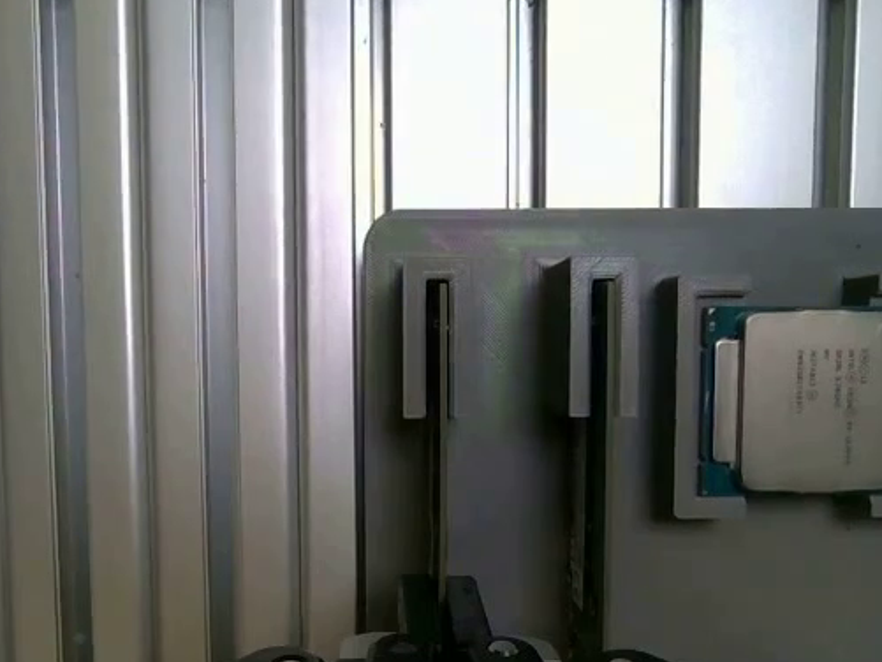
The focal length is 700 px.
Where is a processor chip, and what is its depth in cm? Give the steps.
Pixel: (823, 372)
Edges: (820, 492), (824, 311)
Apparent size = √((824 − 820)² + (492 − 311)²) = 181 px
Physical size ≈ 4.2 cm
Distance = focal length × physical size ÷ apparent size = 700 × 4.2 ÷ 181 = 16.2 cm
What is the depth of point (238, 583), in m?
0.183
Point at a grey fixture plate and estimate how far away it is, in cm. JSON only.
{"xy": [807, 601], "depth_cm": 17.5}
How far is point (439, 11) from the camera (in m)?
0.176
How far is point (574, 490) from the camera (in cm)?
16.8
